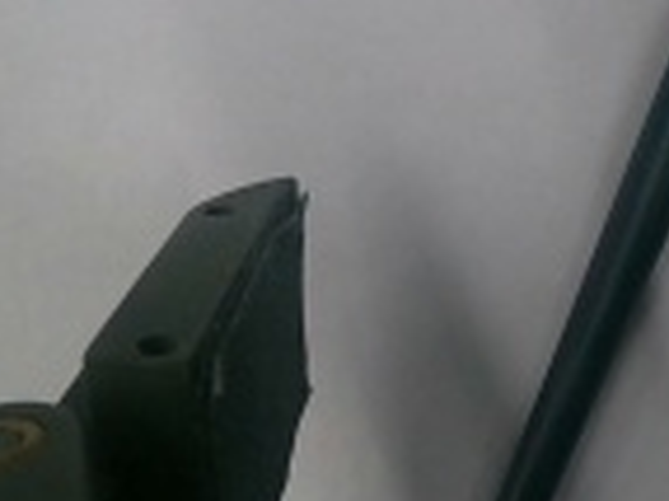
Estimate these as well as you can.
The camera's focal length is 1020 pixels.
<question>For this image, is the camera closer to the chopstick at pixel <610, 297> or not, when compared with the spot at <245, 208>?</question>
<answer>no</answer>
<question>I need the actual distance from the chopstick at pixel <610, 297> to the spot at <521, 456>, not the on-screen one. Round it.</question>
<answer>1 in</answer>
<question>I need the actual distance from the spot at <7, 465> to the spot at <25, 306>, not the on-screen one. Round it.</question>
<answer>3 in</answer>
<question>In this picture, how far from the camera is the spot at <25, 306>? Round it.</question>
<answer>5 in</answer>
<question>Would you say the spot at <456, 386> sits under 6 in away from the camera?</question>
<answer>yes</answer>
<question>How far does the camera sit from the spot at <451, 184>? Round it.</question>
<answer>5 in</answer>
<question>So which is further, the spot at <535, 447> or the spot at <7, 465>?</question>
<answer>the spot at <535, 447></answer>
